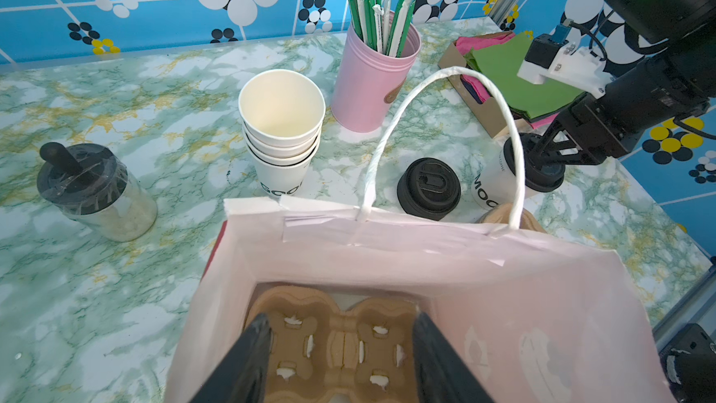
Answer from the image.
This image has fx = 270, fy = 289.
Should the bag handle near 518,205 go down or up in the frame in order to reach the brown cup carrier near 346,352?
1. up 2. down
2

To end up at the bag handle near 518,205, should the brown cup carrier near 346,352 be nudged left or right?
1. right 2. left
1

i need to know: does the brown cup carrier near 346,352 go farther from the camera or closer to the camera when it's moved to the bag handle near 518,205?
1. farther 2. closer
2

